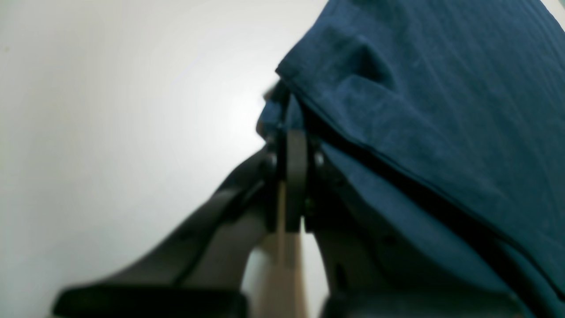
Does the spot at pixel <183, 170> fall at a range of less than 5.9 centimeters from the camera? Write 1 for yes and 0 for no.

0

Find the distance between the spot at pixel <163, 168> and the camera. [centimetres]

about 11.0 centimeters

Give me the range from the camera to the spot at pixel <125, 203>. [centimetres]

about 10.3 centimeters

